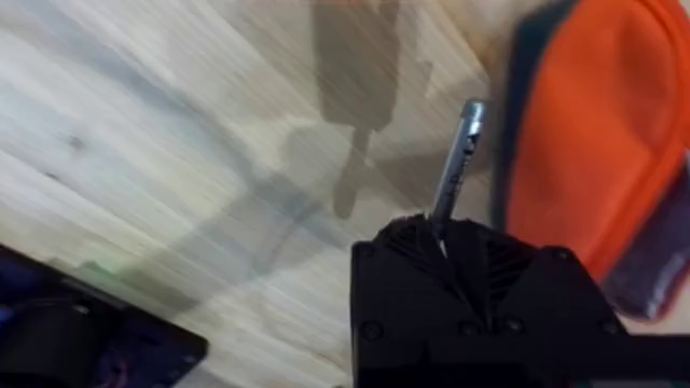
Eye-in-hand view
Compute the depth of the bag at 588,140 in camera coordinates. around 8.0 inches
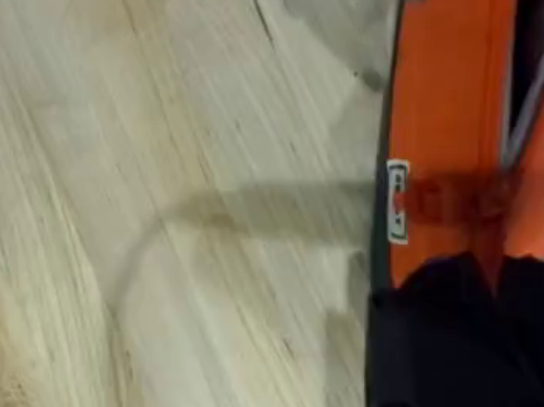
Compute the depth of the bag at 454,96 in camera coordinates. around 7.6 inches
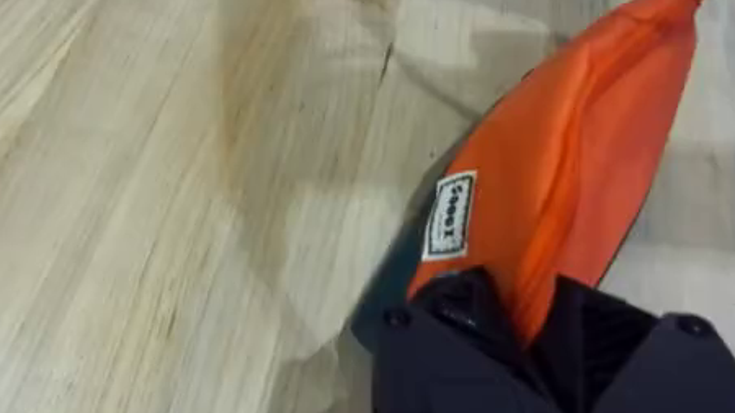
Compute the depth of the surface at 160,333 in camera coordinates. around 8.6 inches
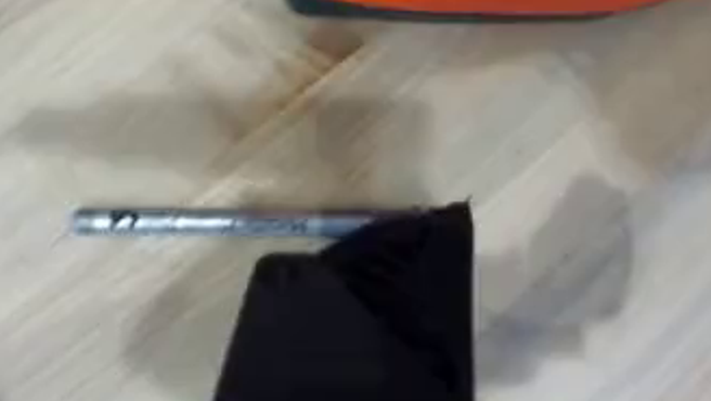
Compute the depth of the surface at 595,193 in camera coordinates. around 14.8 inches
